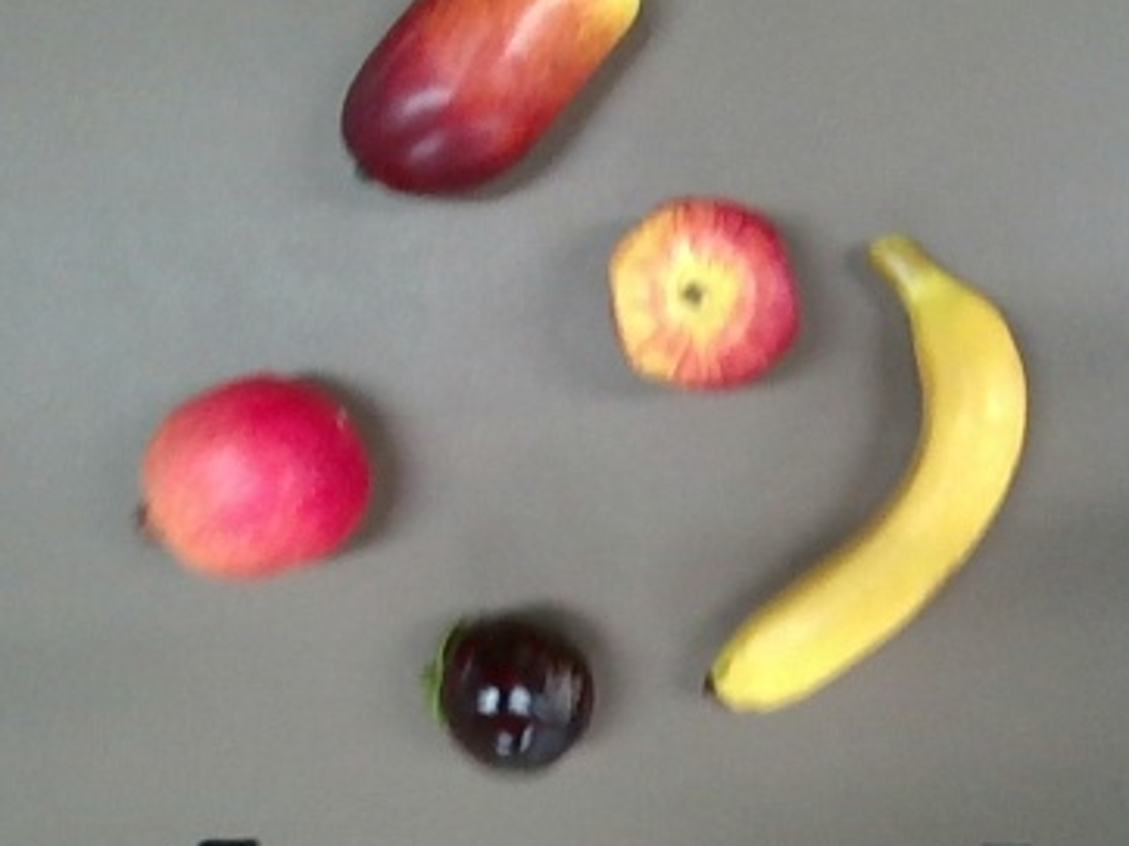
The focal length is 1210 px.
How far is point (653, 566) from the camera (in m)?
0.49
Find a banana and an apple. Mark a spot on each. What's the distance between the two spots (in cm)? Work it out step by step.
Banana: at (862, 594), depth ≈ 45.5 cm
Apple: at (703, 285), depth ≈ 41.6 cm
Offset in the image plane ≈ 12.6 cm
Depth offset = 45.5 - 41.6 = 3.9 cm
Distance = sqrt(offset in the image plane^2 + depth offset^2) = sqrt(12.6^2 + 3.9^2) = 13.2 cm
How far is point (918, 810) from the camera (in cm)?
50.1
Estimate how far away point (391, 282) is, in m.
0.48
